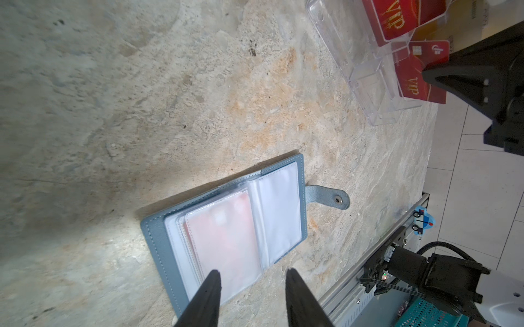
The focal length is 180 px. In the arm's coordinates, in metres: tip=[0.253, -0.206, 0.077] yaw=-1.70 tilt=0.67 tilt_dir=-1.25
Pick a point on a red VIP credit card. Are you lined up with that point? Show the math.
Red VIP credit card: pixel (430, 52)
Spot straight below the gripper: (206, 232)
Error right in the image ≈ 0.229 m
Error up in the image ≈ 0.148 m
Image right, in the arm's axes = (cos(yaw), sin(yaw)) = (cos(-1.70), sin(-1.70)) = (-0.129, -0.992)
Image up, in the arm's axes = (-sin(yaw), cos(yaw)) = (0.992, -0.129)
Move = error right · image right + error up · image up = 0.229 · (-0.129, -0.992) + 0.148 · (0.992, -0.129) = (0.117, -0.246) m
New position = tip + move = (0.253, -0.206) + (0.117, -0.246) = (0.370, -0.452) m
Distance to move = √(0.117² + (-0.246)²) = 0.272 m
Lined up (within 0.02 m)? 0.272 ≥ 0.02, so no
